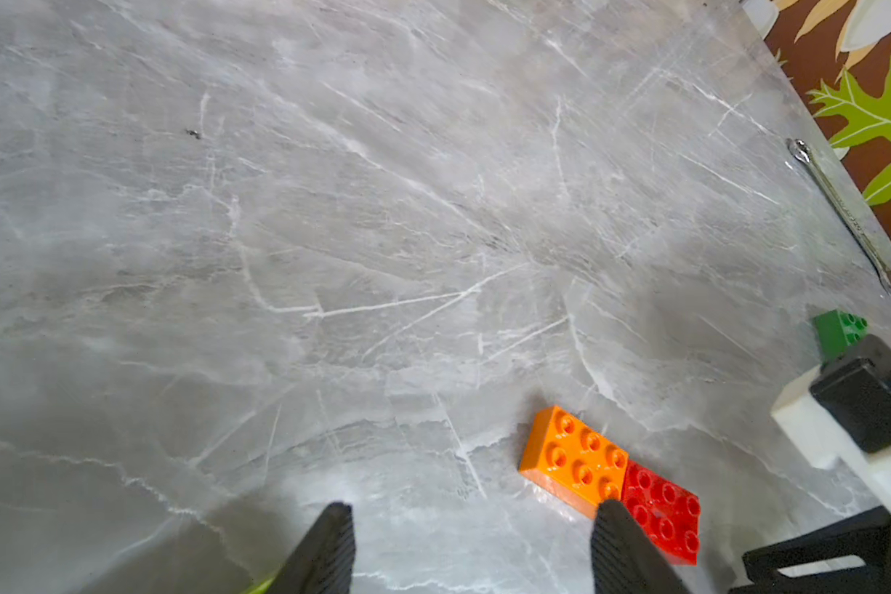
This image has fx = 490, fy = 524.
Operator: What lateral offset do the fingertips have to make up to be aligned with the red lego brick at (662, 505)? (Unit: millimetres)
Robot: 97 millimetres right
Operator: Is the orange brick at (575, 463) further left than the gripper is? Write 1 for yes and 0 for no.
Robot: 0
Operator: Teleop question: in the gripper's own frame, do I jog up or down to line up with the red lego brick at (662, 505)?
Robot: Down
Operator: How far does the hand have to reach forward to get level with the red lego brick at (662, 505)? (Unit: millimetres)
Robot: Approx. 107 millimetres
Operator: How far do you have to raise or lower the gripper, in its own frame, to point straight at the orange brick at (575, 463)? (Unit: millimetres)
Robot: 107 millimetres down
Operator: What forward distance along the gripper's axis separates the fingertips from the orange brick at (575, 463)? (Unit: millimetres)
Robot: Approx. 109 millimetres
